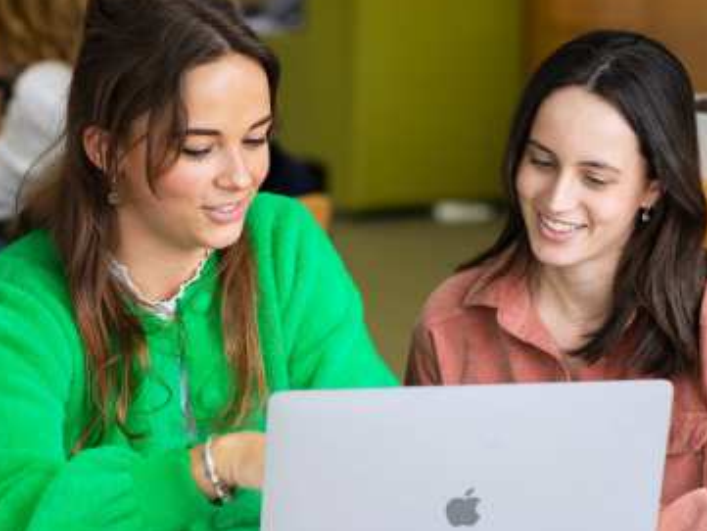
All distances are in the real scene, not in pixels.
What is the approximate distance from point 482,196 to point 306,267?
611 cm

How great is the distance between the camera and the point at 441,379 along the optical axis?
7.93 ft

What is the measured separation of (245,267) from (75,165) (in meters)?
0.21

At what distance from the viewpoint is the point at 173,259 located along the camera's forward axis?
1967mm

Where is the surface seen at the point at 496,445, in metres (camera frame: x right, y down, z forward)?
(0.11, 0.14, 1.51)

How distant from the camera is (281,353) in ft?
6.61

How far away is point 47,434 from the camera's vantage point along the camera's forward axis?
5.98 feet

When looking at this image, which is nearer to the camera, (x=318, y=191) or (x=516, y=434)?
(x=516, y=434)

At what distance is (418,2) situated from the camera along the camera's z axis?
785 centimetres

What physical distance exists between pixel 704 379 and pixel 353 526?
86 centimetres

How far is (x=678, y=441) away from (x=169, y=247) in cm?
70

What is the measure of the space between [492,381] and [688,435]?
25 cm

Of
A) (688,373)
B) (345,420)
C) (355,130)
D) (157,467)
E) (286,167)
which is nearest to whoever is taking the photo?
(345,420)

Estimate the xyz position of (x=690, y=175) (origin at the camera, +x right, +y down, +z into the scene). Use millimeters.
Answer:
(389, -104, 2272)

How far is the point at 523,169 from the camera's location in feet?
7.44

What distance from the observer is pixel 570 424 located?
153cm

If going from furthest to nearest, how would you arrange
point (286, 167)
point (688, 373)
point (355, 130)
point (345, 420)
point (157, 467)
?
1. point (355, 130)
2. point (286, 167)
3. point (688, 373)
4. point (157, 467)
5. point (345, 420)

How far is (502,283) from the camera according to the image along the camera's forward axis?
7.75 ft

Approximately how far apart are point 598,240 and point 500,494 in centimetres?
75

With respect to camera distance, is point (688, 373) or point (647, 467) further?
point (688, 373)

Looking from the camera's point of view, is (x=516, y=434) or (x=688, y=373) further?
(x=688, y=373)

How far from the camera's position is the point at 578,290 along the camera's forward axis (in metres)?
2.33

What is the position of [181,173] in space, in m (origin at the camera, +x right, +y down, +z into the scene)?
(-0.16, -0.09, 1.82)
